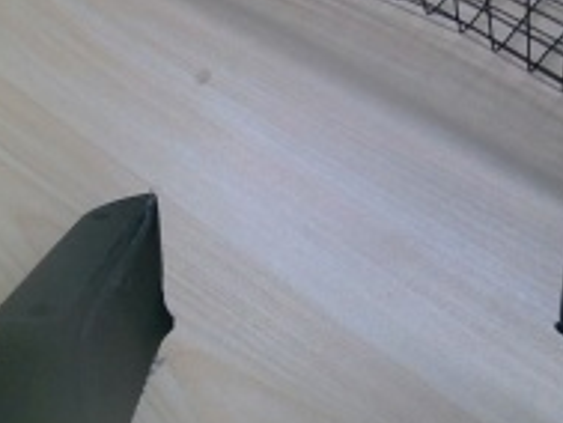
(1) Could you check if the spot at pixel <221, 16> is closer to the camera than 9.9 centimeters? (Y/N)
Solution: N
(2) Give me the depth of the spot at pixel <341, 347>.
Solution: around 17.9 centimeters
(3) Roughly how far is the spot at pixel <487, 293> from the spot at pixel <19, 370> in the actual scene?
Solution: around 13.2 centimeters
